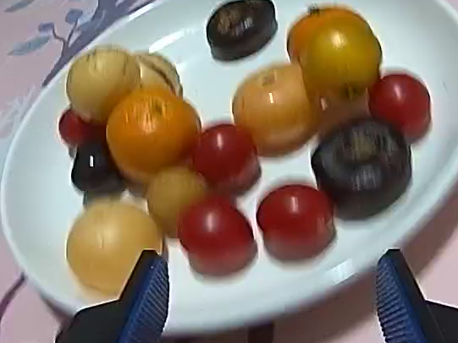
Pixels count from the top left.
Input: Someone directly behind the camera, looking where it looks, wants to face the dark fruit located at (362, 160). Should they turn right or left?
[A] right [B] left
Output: [A]
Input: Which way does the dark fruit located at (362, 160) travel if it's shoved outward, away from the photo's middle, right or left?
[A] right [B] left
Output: [A]
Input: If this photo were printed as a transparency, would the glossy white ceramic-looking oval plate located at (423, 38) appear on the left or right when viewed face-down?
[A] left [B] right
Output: [A]
